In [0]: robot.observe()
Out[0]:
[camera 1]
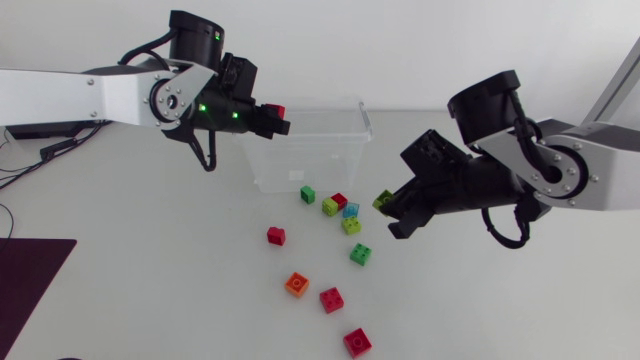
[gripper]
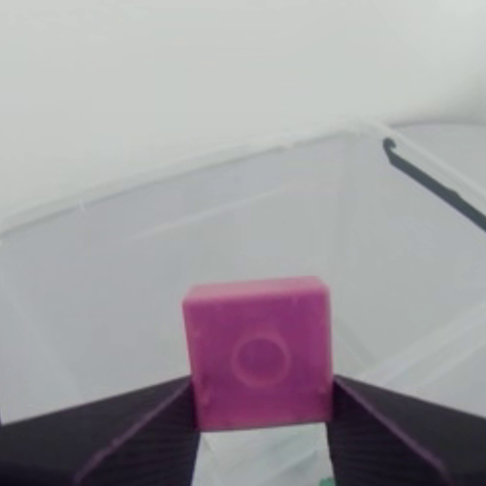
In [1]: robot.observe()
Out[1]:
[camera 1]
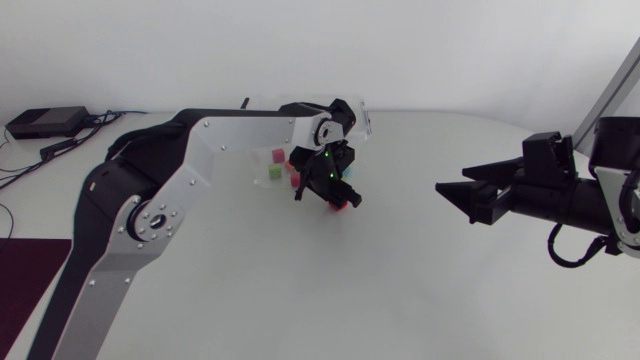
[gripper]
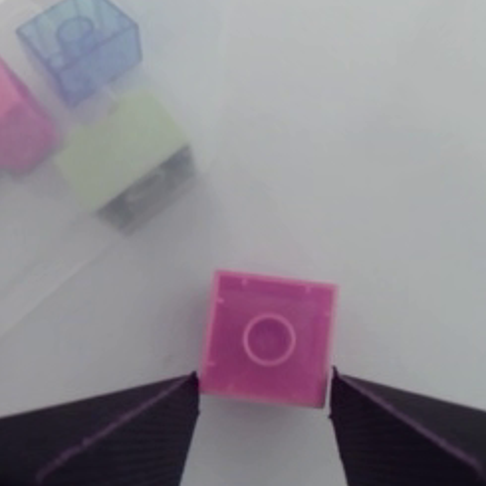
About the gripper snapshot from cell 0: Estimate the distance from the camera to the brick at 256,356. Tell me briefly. The brick at 256,356 is at a depth of 3.8 inches.
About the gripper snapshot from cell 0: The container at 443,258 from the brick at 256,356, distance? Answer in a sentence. The container at 443,258 and the brick at 256,356 are 9.4 inches apart.
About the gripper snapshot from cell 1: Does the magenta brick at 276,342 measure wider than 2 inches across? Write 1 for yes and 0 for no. 0
